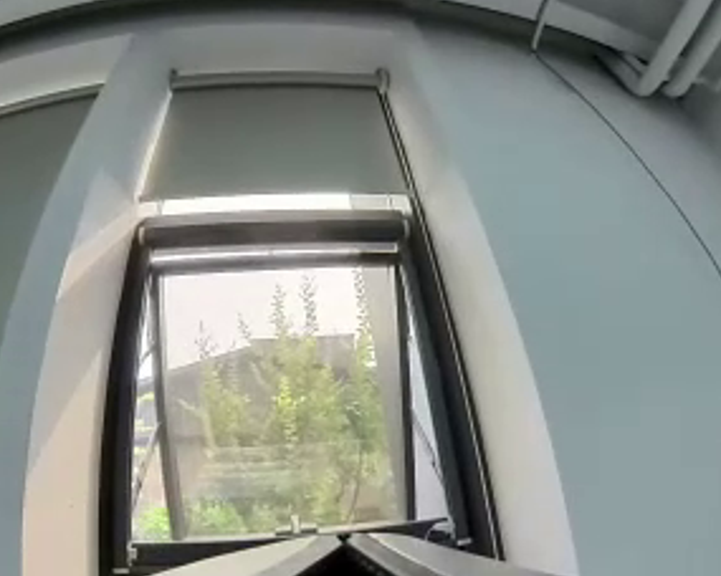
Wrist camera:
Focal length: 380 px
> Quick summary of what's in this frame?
A wide-angle indoor view of a dark-framed window tilted open, with a grey roller blind above it, pale blue walls around it and green plants outside.
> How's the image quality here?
Soft and a bit blurry, with bright daylight outside
> Need depth of the screen at pixel (271, 142) from the camera. Report lengths in cm. Digits only.
109.6
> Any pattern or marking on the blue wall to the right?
It's mostly plain, with a thin dark line curving down across it.
> Depth reading at the spot at (370, 162)? Report lengths in cm. Digits only.
109.9
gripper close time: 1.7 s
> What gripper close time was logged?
1.7 s
